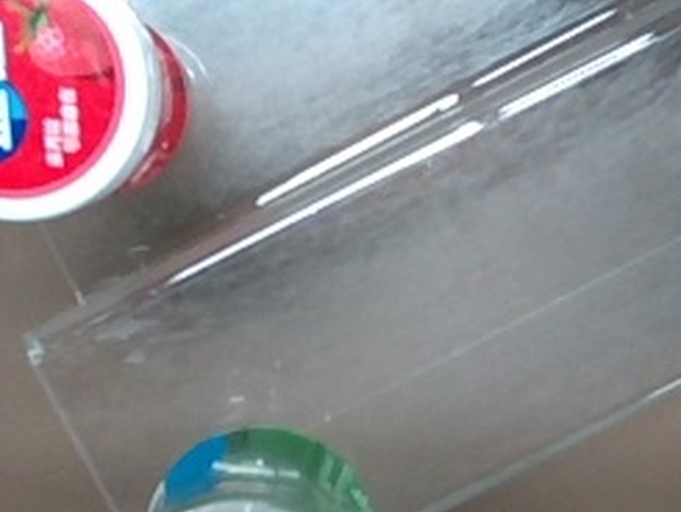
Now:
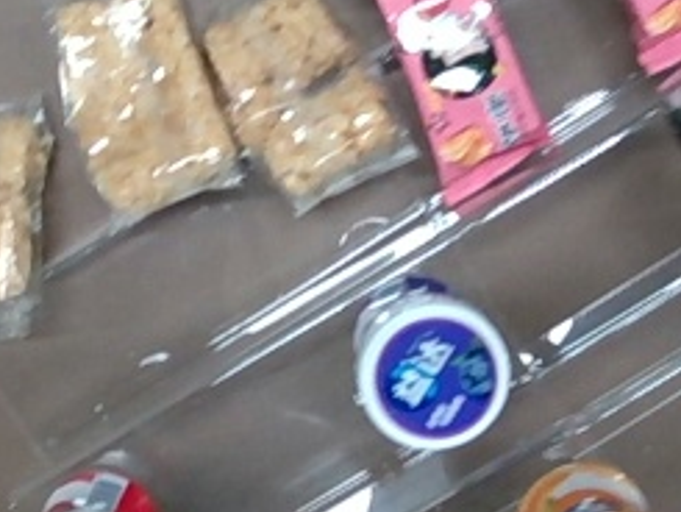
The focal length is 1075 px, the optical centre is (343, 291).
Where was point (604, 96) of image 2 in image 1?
out of view
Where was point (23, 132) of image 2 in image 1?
out of view
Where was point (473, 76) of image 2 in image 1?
out of view
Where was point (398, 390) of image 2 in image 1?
out of view
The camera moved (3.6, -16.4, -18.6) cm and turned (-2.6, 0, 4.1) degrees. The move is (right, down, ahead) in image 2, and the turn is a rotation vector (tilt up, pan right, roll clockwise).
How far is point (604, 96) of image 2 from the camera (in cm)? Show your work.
In image 1: out of view, so can't triangulate
Estimated depth ≈ 54.2 cm
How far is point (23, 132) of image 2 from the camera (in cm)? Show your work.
In image 1: out of view, so can't triangulate
Estimated depth ≈ 52.3 cm
